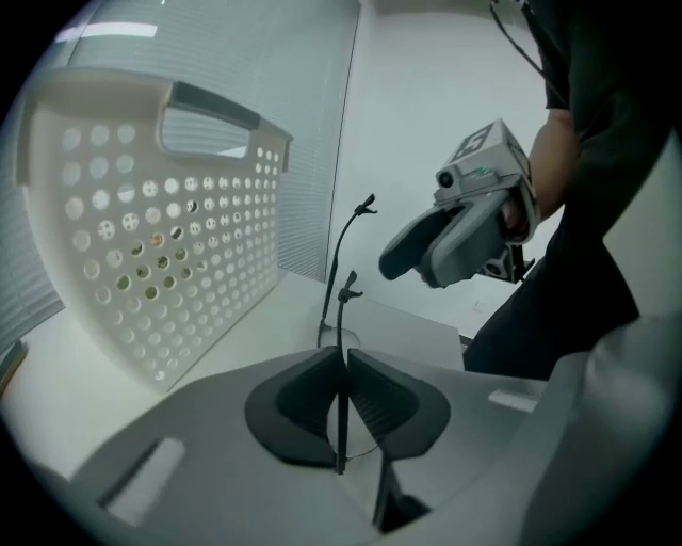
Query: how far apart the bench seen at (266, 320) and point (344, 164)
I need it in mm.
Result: about 925 millimeters
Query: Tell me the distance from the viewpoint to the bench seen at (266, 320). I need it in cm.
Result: about 18.5 centimeters
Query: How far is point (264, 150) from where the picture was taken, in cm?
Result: about 13.6 centimeters
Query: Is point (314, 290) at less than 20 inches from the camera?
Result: yes
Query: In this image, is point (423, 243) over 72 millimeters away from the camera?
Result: yes
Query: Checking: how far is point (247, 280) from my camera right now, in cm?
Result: about 17.5 centimeters
